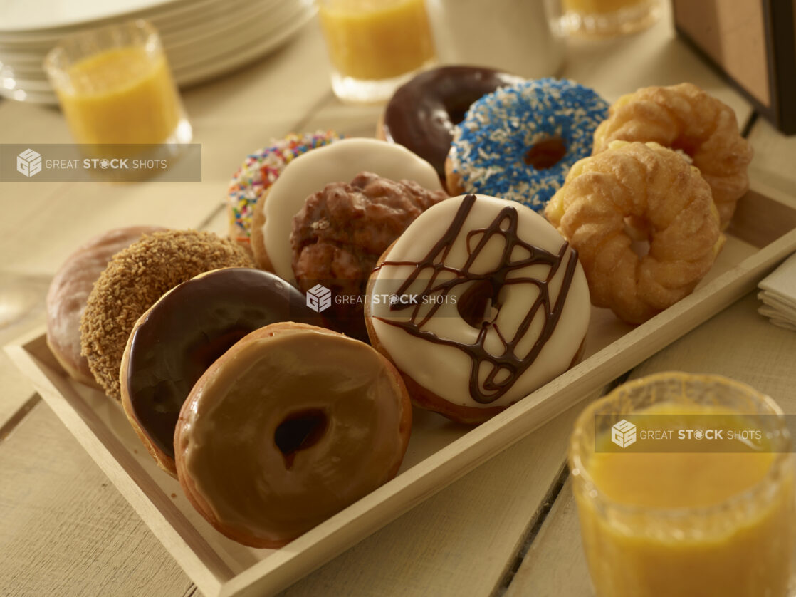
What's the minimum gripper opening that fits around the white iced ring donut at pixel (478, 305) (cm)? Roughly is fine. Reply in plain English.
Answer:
It measures about 9 centimetres.
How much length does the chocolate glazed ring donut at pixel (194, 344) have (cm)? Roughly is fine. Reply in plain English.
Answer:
close to 8 centimetres
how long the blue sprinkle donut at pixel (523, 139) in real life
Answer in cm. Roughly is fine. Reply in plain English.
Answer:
My estimate is 9 centimetres.
